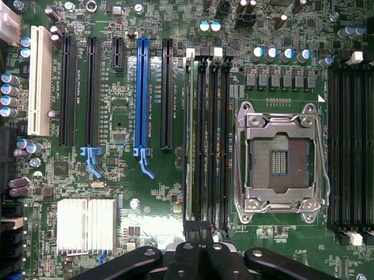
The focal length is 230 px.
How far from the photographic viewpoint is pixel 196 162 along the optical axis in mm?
196

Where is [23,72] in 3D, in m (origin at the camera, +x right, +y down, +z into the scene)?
(-0.136, -0.059, 0.190)

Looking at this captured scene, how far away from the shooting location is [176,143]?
0.647ft

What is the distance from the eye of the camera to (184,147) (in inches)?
7.73

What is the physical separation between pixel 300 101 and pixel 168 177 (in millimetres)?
133

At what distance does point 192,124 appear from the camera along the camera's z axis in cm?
19.5

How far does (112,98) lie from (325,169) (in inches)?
7.56

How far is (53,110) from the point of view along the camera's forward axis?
0.194 m

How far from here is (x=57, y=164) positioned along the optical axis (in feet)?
0.631

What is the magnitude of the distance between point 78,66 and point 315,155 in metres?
0.217

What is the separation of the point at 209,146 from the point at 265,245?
0.325 feet

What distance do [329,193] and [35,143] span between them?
25.2 centimetres

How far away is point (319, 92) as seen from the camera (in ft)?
0.664

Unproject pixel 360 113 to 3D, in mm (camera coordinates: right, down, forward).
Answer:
(155, -27, 203)

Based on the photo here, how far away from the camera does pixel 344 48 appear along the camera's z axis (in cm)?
20.4

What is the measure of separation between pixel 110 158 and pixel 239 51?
145mm

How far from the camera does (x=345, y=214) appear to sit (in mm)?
198

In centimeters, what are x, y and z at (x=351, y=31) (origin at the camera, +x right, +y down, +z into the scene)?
(14.4, -9.7, 19.8)
